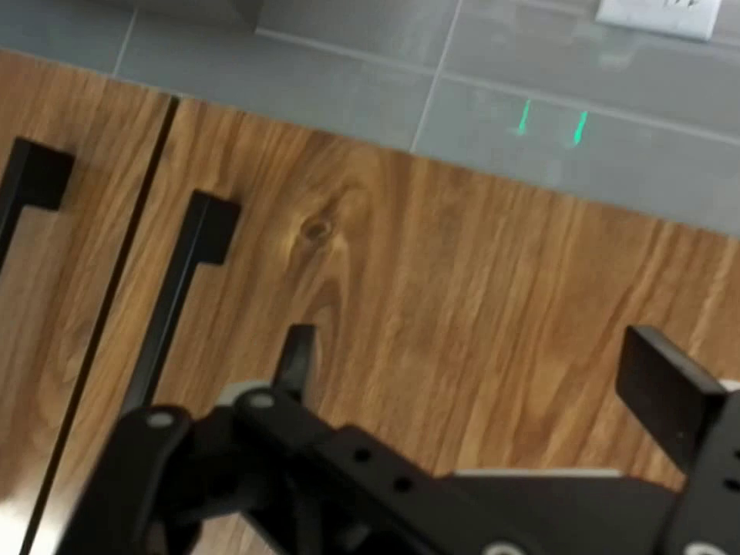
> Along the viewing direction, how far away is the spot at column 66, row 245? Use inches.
12.6 in
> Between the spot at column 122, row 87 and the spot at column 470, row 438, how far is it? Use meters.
0.270 m
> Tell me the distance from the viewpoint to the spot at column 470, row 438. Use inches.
10.4 in
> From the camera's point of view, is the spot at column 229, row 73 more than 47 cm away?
yes
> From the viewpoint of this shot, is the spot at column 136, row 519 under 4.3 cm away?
no
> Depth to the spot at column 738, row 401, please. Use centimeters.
11.7 cm
